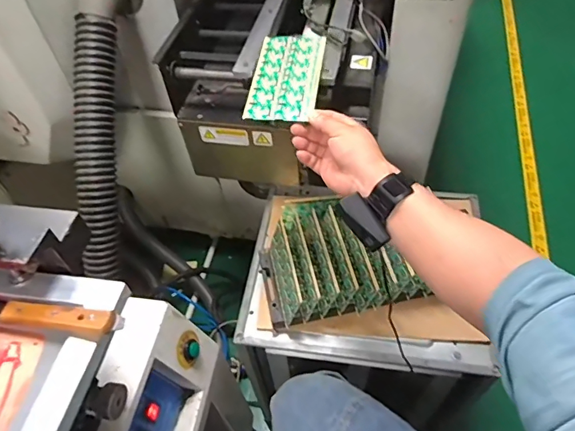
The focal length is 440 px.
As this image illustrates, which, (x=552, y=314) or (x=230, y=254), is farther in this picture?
(x=230, y=254)

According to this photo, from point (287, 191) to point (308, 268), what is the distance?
30.4cm

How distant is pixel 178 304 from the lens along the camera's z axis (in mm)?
1348

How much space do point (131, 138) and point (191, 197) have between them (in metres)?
0.27

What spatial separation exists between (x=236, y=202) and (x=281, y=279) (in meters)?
0.60

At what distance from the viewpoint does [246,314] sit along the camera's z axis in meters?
0.83

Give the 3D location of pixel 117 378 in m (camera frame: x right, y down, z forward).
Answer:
(-0.236, 0.227, 0.608)

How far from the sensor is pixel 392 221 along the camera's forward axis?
510mm

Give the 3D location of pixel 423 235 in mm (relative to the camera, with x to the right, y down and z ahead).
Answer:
(152, 23, 489)

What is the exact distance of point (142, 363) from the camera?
0.62m

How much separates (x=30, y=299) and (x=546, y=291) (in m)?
0.50

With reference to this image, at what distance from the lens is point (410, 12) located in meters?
0.79

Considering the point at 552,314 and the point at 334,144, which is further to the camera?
the point at 334,144

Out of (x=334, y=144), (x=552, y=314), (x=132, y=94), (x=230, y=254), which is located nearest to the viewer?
(x=552, y=314)

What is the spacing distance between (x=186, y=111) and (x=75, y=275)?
1.628ft

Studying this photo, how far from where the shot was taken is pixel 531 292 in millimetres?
416

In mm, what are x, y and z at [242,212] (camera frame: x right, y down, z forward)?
(-144, -10, 1389)

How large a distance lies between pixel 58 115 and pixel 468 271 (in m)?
0.82

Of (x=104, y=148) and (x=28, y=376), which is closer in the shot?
(x=28, y=376)

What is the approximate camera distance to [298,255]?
79.9 centimetres

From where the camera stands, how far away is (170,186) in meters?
1.35

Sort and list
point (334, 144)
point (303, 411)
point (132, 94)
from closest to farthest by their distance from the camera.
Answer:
point (334, 144) < point (303, 411) < point (132, 94)

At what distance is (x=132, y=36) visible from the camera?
1.02 metres
